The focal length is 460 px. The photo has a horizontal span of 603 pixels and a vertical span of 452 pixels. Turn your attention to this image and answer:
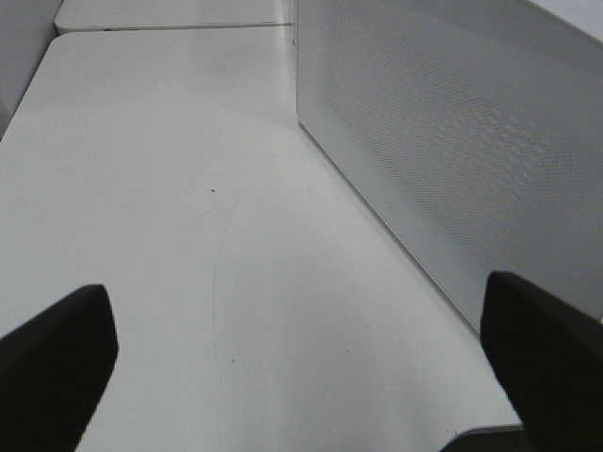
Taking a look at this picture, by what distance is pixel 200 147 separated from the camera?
0.535 m

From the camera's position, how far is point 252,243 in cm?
44.7

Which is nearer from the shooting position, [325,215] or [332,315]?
[332,315]

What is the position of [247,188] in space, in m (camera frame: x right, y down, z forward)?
(-0.056, -0.018, 0.493)

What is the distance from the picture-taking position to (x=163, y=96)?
1.960ft

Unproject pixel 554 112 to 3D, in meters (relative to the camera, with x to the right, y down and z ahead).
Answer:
(0.128, -0.047, 0.236)

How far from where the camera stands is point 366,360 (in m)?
0.372

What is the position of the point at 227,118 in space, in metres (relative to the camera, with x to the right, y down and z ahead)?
(-0.088, -0.107, 0.569)

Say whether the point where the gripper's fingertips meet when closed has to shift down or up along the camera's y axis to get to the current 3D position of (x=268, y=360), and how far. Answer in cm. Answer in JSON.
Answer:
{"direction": "down", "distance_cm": 9.2}

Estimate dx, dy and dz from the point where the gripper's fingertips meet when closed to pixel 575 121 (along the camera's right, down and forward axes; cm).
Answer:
(13.4, -7.2, 10.7)

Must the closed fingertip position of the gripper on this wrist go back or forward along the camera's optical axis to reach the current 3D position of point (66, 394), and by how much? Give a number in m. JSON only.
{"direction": "back", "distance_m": 0.022}

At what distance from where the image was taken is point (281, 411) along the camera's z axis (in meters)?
0.347

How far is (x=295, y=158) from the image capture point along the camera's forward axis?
1.711ft

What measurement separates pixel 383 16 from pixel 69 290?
347mm

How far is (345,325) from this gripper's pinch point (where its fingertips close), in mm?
282

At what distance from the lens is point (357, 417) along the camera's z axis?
0.344 m

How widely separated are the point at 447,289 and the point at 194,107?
0.371 meters

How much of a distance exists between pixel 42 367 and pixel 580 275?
0.266 m

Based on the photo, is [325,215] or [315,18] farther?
[325,215]

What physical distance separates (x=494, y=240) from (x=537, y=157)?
76 mm

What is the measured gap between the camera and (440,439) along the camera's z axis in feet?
1.097

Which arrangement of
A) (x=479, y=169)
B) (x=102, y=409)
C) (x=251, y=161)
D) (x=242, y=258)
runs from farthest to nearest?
(x=251, y=161) → (x=242, y=258) → (x=102, y=409) → (x=479, y=169)

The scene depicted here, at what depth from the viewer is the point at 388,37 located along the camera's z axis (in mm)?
334

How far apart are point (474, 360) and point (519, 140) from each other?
193 mm

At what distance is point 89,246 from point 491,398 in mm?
373

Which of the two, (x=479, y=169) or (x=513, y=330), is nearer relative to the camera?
(x=513, y=330)

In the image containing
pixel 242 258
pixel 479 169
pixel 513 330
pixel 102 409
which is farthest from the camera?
pixel 242 258
